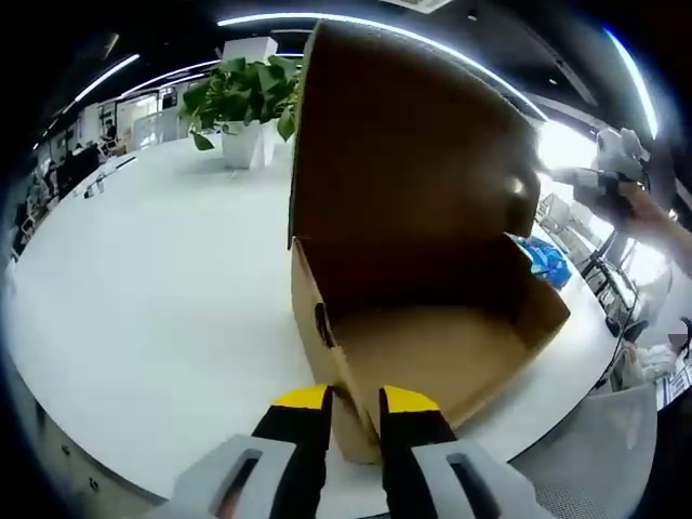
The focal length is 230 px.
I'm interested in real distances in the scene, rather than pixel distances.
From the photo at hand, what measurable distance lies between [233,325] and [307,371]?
8.6 cm

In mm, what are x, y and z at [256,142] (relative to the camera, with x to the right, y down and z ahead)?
(-228, -320, 414)

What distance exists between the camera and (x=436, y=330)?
0.231m

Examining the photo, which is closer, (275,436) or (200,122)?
(275,436)

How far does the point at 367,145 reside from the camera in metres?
0.143

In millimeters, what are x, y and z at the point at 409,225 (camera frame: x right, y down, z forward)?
(48, -51, 198)

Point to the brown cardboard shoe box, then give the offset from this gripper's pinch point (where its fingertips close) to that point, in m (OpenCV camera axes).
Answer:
(433, 324), offset (0.085, -0.004, 0.111)

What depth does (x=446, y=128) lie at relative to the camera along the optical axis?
15.2 centimetres

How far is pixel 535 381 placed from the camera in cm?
21.7

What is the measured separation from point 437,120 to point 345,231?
125 mm

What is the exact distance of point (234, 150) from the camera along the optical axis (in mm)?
414

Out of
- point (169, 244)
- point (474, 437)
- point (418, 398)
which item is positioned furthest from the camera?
point (169, 244)

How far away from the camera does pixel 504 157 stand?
182 millimetres

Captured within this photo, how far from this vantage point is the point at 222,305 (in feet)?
0.686

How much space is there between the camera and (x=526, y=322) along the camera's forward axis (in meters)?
0.240

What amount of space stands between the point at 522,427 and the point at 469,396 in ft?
0.335

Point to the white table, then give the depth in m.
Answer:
(162,314), 0.179 m

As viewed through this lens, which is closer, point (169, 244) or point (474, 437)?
point (474, 437)

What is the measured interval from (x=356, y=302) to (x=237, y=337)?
0.399ft
